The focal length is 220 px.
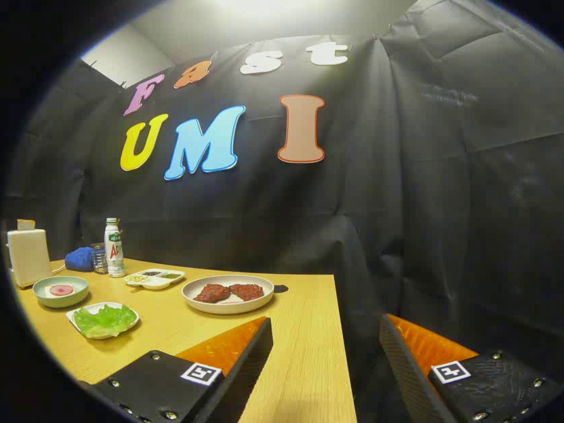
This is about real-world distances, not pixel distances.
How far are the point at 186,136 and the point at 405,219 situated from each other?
0.759m

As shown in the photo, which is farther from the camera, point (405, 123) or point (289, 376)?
point (405, 123)

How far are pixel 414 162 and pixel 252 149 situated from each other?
467 millimetres

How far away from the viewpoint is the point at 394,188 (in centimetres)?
54.9

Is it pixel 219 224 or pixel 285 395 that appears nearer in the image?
pixel 285 395

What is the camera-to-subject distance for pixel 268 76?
57.1 cm

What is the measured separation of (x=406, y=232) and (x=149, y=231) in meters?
0.858

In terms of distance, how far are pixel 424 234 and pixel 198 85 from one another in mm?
885

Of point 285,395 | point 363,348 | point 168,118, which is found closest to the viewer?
point 285,395

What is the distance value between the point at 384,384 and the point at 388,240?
575mm

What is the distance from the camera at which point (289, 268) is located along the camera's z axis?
0.596 metres

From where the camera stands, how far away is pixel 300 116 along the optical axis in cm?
58.3

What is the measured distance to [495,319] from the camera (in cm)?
31.6

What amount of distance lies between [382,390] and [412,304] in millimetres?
399

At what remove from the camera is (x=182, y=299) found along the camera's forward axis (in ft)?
1.285

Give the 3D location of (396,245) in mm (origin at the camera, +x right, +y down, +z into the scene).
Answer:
(308, 102, 540)

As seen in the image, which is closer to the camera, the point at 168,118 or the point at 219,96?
the point at 219,96

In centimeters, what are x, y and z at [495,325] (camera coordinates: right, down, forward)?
(57.2, 35.7, 31.1)

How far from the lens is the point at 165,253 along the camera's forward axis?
69.8 centimetres

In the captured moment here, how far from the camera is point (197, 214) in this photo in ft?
2.198

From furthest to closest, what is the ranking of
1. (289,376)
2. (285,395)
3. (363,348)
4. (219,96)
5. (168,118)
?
(168,118) → (219,96) → (363,348) → (289,376) → (285,395)

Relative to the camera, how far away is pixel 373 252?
1.798 feet

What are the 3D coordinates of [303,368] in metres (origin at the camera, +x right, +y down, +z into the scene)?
(0.012, 0.189, 0.178)
